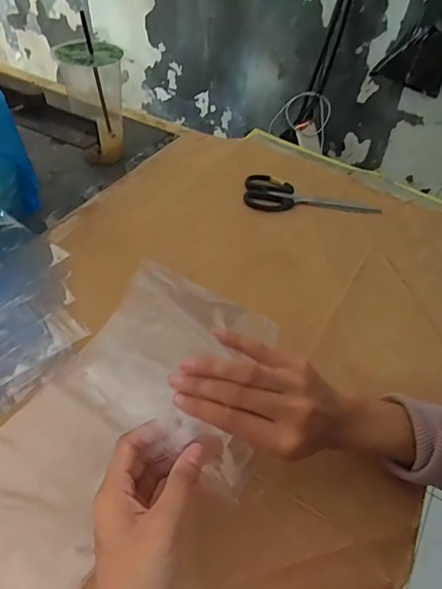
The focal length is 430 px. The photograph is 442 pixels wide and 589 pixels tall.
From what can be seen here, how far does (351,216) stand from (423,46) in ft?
1.544

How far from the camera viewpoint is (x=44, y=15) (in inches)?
52.87

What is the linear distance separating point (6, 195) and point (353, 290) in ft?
1.439

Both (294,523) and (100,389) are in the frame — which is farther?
(100,389)

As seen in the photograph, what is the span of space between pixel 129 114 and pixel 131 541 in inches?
29.13

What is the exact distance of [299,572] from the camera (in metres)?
0.311

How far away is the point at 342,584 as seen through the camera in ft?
1.008

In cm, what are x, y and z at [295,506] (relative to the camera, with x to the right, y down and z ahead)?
(5.9, 16.7, 33.8)

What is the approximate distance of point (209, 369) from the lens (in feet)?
0.929

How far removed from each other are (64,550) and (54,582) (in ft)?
0.063

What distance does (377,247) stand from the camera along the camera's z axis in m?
0.565

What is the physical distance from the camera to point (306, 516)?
33.4 cm

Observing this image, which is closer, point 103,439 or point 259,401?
point 259,401

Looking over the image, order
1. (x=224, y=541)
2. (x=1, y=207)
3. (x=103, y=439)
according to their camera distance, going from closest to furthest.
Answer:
1. (x=224, y=541)
2. (x=103, y=439)
3. (x=1, y=207)

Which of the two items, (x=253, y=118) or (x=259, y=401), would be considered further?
(x=253, y=118)

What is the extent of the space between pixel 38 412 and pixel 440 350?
41.1 cm

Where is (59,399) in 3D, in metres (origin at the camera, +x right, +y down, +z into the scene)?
(-0.144, 0.093, 0.381)

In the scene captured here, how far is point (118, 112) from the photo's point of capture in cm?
63.3

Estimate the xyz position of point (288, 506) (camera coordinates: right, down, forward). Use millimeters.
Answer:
(53, 167, 338)

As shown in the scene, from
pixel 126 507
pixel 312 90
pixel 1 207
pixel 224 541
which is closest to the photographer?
pixel 126 507

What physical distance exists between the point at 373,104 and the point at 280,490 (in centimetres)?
91.9

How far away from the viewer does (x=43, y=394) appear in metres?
0.383

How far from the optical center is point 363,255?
56.2 cm
